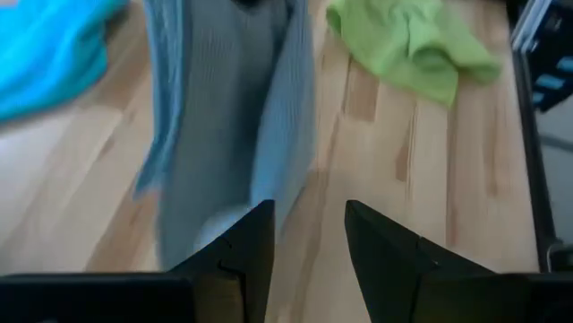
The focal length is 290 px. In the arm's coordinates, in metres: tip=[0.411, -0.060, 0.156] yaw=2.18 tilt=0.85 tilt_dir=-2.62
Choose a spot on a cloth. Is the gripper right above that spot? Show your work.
Cloth: at (52, 45)
Where the gripper would land: (281, 275)
Offset right in the picture ≈ -0.245 m
Offset up in the picture ≈ 0.215 m
Picture right, in the arm's axes = (cos(yaw), sin(yaw)) = (cos(2.18), sin(2.18)) = (-0.572, 0.820)
Picture up, in the arm's axes = (-sin(yaw), cos(yaw)) = (-0.820, -0.572)
Move = offset right × picture right + offset up × picture up = -0.245 × (-0.572, 0.820) + 0.215 × (-0.820, -0.572) = (-0.036, -0.324) m
Goal = tip + move = (0.411, -0.060) + (-0.036, -0.324) = (0.375, -0.384) m
Length of the move = √((-0.036)² + (-0.324)²) = 0.326 m
Lined up (within 0.02 m)? 0.326 ≥ 0.02, so no
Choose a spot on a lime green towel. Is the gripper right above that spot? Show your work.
Lime green towel: at (410, 41)
Where the gripper would land: (281, 275)
Offset right in the picture ≈ 0.161 m
Offset up in the picture ≈ 0.281 m
Picture right, in the arm's axes = (cos(yaw), sin(yaw)) = (cos(2.18), sin(2.18)) = (-0.572, 0.820)
Picture up, in the arm's axes = (-sin(yaw), cos(yaw)) = (-0.820, -0.572)
Move = offset right × picture right + offset up × picture up = 0.161 × (-0.572, 0.820) + 0.281 × (-0.820, -0.572) = (-0.323, -0.029) m
Goal = tip + move = (0.411, -0.060) + (-0.323, -0.029) = (0.088, -0.089) m
Length of the move = √((-0.323)² + (-0.029)²) = 0.324 m
Lined up (within 0.02 m)? 0.324 ≥ 0.02, so no
